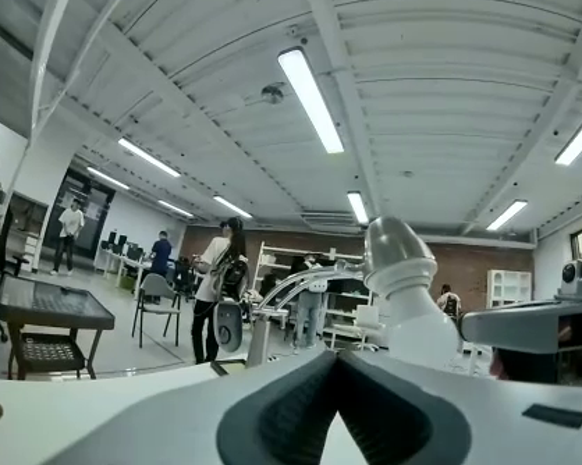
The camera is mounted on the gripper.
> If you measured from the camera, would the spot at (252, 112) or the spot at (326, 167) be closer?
the spot at (252, 112)
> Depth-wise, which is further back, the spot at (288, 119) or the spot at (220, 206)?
the spot at (220, 206)
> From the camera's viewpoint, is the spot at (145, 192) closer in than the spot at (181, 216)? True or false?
true
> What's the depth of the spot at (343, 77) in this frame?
150 centimeters
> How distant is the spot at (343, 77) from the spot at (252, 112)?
127 centimeters
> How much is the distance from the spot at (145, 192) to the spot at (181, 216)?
114 centimeters
